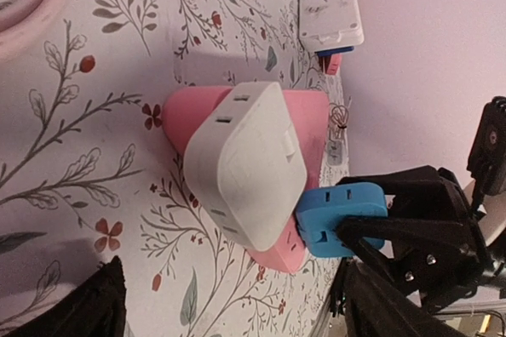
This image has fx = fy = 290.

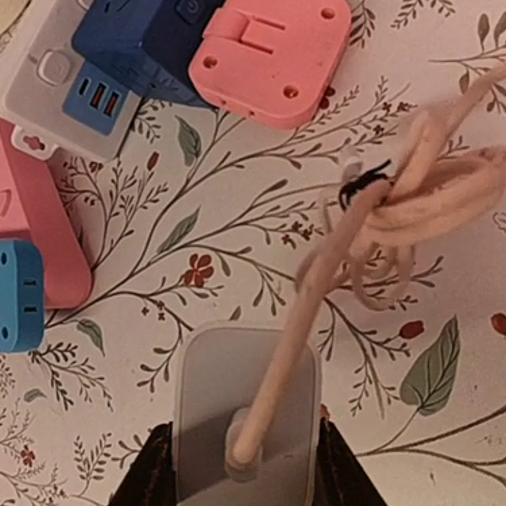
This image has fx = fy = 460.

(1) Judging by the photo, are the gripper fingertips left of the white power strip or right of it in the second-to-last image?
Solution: Left.
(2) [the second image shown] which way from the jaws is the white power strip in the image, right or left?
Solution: Left.
